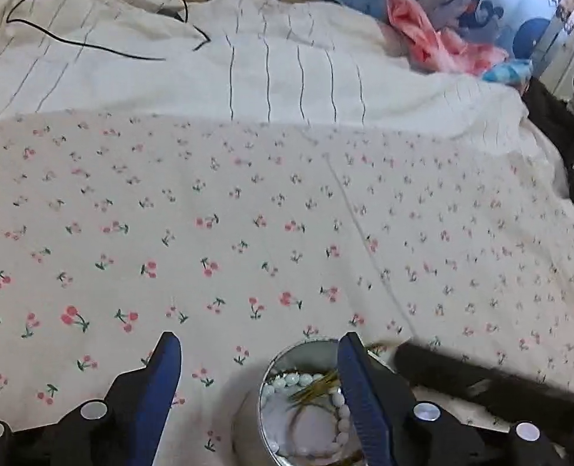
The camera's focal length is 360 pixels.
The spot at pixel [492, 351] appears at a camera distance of 28.3 cm.
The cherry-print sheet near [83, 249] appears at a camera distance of 22.6 cm.
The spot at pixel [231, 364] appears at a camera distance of 22.0 cm.
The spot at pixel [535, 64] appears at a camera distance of 105.6 cm.
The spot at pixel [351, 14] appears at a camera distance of 80.6 cm.
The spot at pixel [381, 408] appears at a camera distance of 8.2 cm.
